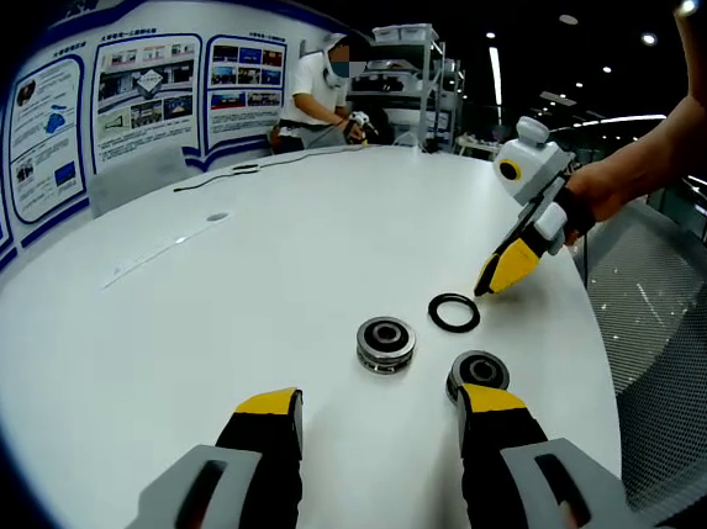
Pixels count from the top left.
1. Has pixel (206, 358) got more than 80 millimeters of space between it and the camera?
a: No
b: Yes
b: Yes
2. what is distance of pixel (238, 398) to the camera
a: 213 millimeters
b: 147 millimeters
b: 147 millimeters
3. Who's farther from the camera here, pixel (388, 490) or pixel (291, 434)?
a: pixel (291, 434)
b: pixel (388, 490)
b: pixel (388, 490)
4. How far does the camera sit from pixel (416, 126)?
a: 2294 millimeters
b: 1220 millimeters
a: 2294 millimeters
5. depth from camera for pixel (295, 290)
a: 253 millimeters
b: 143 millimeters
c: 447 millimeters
a: 253 millimeters
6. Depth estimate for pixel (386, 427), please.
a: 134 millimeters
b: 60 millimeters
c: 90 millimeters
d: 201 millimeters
a: 134 millimeters
